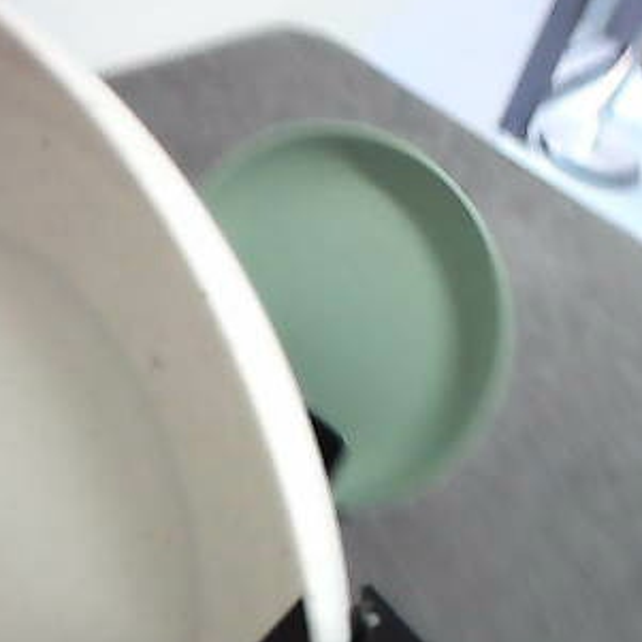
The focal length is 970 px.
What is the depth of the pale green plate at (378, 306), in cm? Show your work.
Actual size ≈ 18.0 cm
Edge pixels: (306, 125), (451, 455)
Size in pixels = sqrt((451 - 306)^2 + (455 - 125)^2) = 360 px
Depth = focal length * actual size / size in pixels = 970 * 18.0 / 360 = 48.5 cm
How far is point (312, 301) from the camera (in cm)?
50.7
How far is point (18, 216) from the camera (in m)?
0.16
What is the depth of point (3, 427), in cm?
17.7
